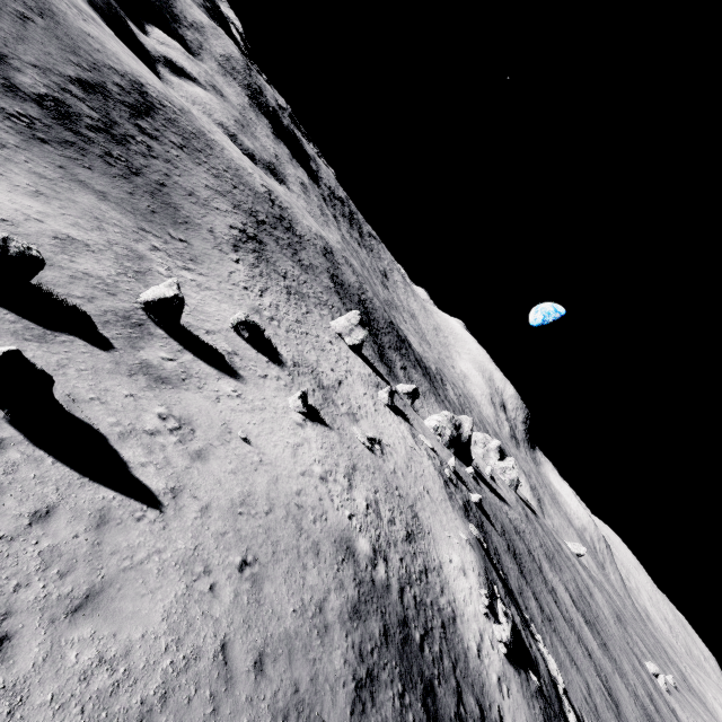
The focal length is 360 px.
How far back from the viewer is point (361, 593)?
45.7 ft

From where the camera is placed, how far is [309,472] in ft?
60.7

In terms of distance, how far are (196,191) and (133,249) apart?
22807 millimetres

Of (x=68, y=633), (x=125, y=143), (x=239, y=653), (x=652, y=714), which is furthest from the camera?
(x=652, y=714)

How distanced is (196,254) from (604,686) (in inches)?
2890

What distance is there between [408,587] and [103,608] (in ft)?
47.7

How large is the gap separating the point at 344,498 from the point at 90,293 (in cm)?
1554

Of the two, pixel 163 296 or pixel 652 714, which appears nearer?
pixel 163 296

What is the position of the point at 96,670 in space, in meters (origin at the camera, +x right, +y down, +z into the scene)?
(-4.51, 5.28, 6.16)

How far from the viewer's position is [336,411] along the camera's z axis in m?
30.8

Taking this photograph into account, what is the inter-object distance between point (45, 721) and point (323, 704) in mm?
6406

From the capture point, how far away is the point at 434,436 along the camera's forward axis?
6159 cm

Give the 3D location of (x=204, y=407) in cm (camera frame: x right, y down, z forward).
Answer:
(-681, 204, 1574)

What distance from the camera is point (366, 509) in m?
20.1

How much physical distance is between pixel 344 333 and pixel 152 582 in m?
47.9

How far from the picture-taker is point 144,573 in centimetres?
799

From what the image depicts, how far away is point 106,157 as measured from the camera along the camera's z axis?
30.7 metres

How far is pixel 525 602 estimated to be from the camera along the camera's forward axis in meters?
39.8

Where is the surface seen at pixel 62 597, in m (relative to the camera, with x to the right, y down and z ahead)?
(-5.42, 4.29, 6.55)

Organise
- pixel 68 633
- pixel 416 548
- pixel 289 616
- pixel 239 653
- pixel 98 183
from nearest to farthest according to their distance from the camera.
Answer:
pixel 68 633, pixel 239 653, pixel 289 616, pixel 416 548, pixel 98 183

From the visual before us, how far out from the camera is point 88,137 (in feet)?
98.5

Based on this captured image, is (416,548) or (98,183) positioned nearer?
(416,548)

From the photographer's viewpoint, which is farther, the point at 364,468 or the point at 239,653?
the point at 364,468
